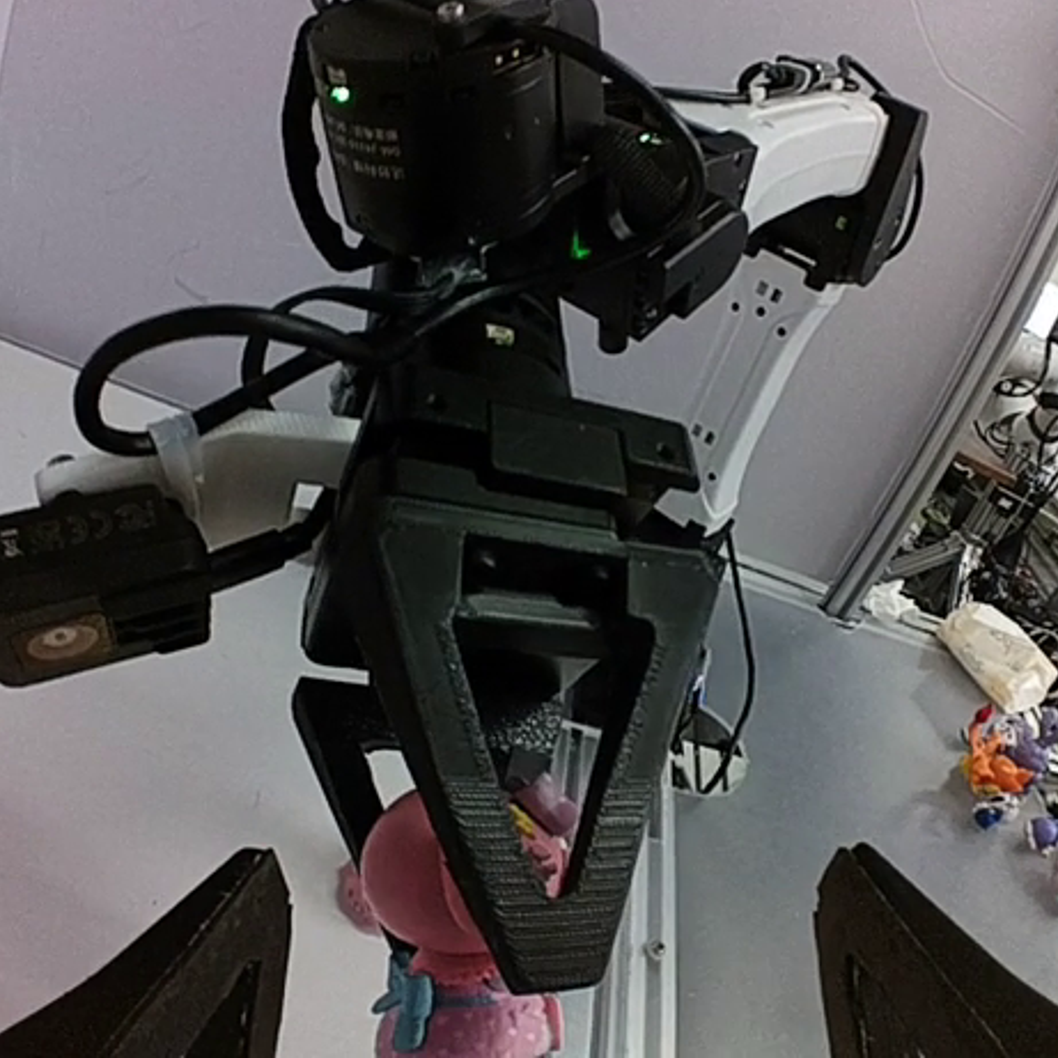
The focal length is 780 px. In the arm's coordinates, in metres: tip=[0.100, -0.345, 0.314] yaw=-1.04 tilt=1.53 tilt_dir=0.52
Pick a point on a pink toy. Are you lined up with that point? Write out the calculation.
Pink toy: at (448, 1006)
Going straight down, the gripper lands at: (509, 963)
Offset right in the picture ≈ -0.003 m
Offset up in the picture ≈ 0.005 m (measured parallel to the ground, though from here the point appears below the landing spot)
Picture right, in the arm's axes = (cos(yaw), sin(yaw)) = (cos(-1.04), sin(-1.04)) = (0.506, -0.862)
Picture up, in the arm's axes = (-sin(yaw), cos(yaw)) = (0.862, 0.506)
Move = offset right × picture right + offset up × picture up = -0.003 × (0.506, -0.862) + 0.005 × (0.862, 0.506) = (0.003, 0.005) m
Goal = tip + move = (0.100, -0.345) + (0.003, 0.005) = (0.103, -0.340) m
Distance to move = √(0.003² + 0.005²) = 0.006 m
Lined up (within 0.02 m)? 0.006 < 0.02, so yes
